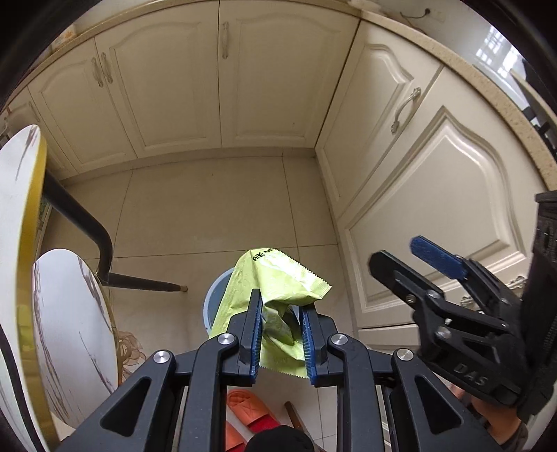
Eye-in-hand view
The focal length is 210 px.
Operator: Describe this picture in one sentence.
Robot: A black gripper holds a crumpled light green wrapper above a tiled kitchen floor, with cream cabinets around it and a person's hand at the right.
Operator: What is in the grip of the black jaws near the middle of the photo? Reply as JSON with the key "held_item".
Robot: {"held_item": "crumpled light green wrapper"}
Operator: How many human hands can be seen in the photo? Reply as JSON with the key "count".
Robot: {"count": 1}
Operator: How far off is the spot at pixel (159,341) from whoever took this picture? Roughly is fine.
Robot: 25 inches
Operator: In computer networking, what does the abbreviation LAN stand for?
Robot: Local area network
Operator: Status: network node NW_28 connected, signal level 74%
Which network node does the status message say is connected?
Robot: NW_28
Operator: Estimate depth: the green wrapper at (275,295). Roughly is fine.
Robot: 4 inches
